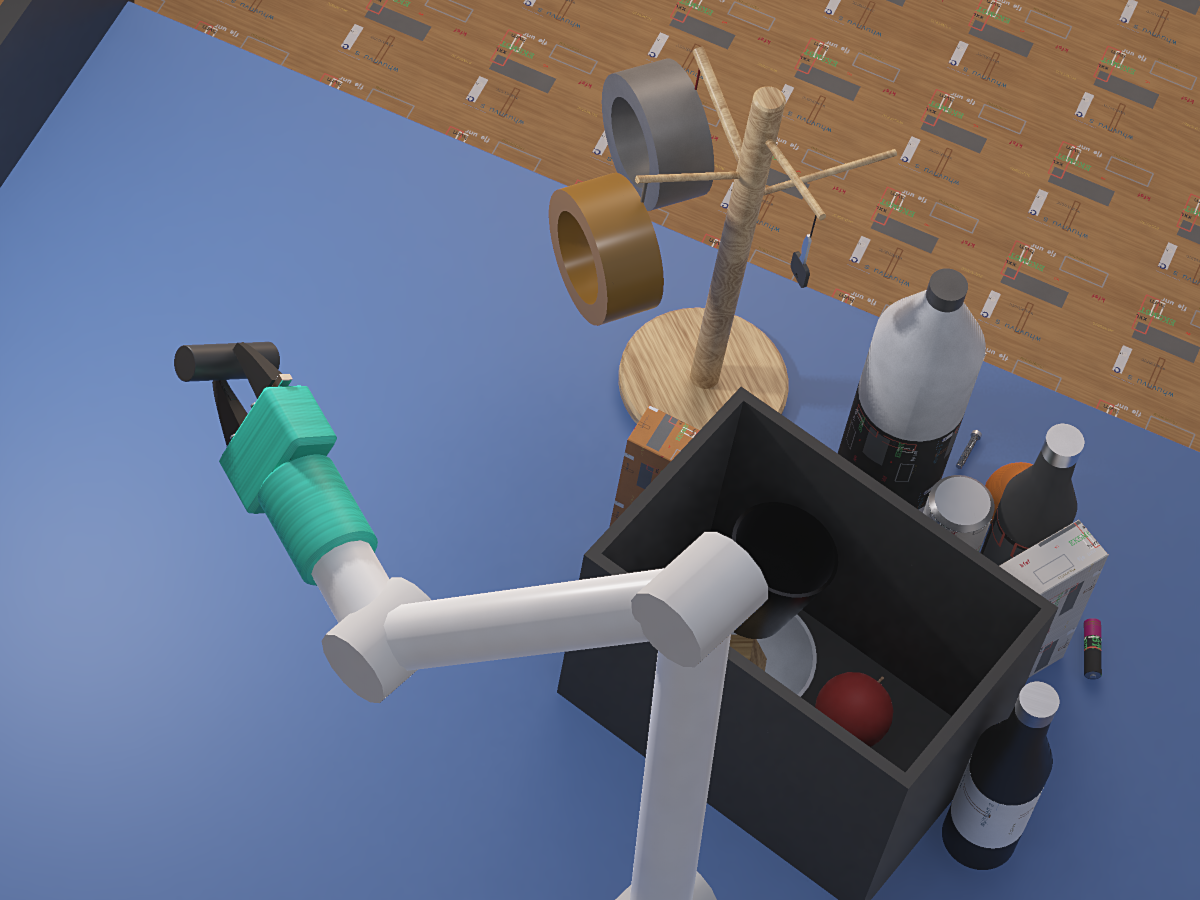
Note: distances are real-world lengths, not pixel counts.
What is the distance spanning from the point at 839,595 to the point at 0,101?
0.810m

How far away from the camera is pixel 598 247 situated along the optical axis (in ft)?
8.867

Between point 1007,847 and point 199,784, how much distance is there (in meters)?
0.633

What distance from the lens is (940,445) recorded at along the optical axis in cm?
283.5

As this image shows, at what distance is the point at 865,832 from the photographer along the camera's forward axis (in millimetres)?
2666

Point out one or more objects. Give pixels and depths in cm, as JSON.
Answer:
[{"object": "cup", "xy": [784, 562], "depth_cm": 280.8}]

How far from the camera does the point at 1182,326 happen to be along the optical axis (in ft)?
13.310

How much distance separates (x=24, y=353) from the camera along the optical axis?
116.44 inches

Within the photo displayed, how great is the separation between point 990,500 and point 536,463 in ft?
1.273

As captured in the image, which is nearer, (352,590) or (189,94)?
(352,590)

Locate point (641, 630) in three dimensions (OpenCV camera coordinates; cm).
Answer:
(2.7, 11.6, 227.6)

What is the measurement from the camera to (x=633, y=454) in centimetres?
276.6

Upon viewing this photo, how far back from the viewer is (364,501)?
9.566 ft

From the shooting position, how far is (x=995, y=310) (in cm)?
404.2

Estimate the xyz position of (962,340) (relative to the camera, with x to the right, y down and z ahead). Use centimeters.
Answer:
(28.0, -8.5, 273.9)

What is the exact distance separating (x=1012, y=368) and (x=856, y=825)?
1.413m

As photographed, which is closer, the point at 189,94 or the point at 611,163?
the point at 189,94

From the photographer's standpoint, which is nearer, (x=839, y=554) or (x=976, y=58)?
(x=839, y=554)
